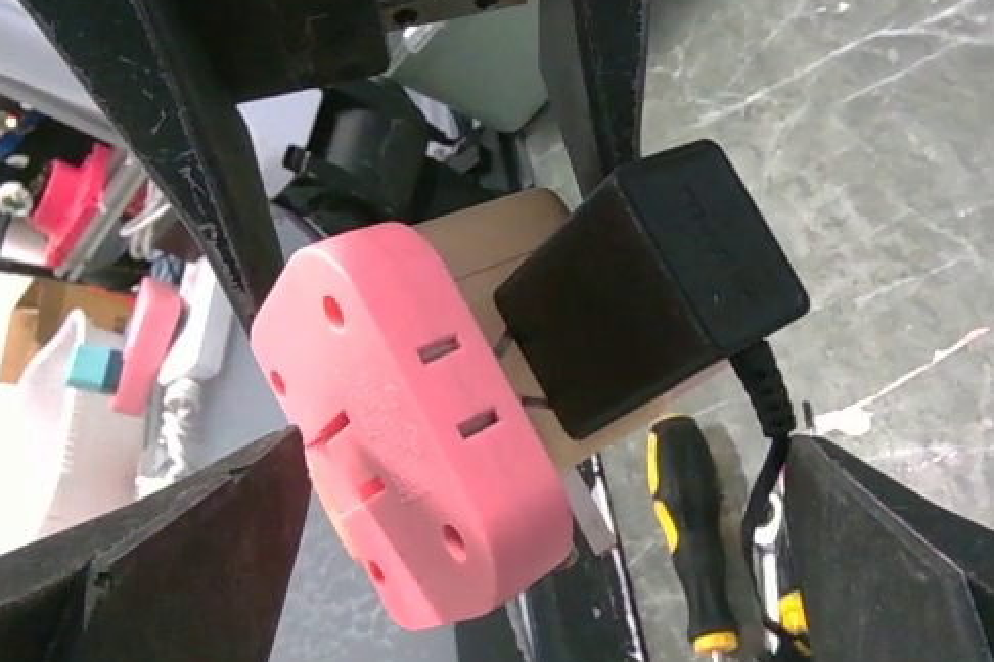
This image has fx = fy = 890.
- A speaker who always confuses left and right asks for 'the left one' of the pink socket block located at (434, 475) and the black plug in this picture. Which do they actually want, the pink socket block located at (434, 475) or the black plug?
A) the pink socket block B) the black plug
- B)
- In a photo editor, should I drag the black plug left or right to bring it horizontally closer to the pink socket block located at (434, 475)?
A) right B) left
- B)
